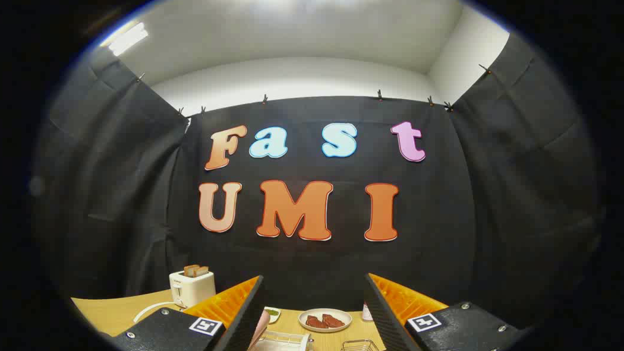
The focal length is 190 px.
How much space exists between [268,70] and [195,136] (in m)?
1.020

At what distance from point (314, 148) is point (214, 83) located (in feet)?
4.812

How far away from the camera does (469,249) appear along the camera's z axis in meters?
0.651

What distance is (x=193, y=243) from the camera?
85.0 centimetres

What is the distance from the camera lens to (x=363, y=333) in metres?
0.404

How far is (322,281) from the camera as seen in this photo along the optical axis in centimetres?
71.5

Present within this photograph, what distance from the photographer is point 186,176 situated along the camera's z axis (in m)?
0.991

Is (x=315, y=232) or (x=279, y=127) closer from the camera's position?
(x=315, y=232)

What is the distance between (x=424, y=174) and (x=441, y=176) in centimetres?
10.3

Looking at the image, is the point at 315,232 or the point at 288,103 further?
the point at 288,103

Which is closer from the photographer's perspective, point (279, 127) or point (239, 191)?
point (239, 191)

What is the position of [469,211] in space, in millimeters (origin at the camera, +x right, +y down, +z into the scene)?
(794, 177, 725)

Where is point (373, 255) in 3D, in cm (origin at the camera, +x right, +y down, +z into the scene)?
(26.5, 38.3, 73.4)

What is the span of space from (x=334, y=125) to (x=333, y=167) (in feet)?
0.916

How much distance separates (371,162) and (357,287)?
655 mm

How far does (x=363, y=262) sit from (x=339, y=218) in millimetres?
250

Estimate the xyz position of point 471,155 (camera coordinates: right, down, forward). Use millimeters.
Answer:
(864, -162, 794)

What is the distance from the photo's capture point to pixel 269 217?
2.791ft

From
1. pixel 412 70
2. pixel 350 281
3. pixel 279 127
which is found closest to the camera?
pixel 350 281

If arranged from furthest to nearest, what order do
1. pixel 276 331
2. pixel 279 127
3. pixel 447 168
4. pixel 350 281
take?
pixel 279 127, pixel 447 168, pixel 350 281, pixel 276 331

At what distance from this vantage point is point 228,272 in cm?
77.3

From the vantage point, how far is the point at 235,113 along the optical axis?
3.709 feet

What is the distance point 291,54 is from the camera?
1653mm
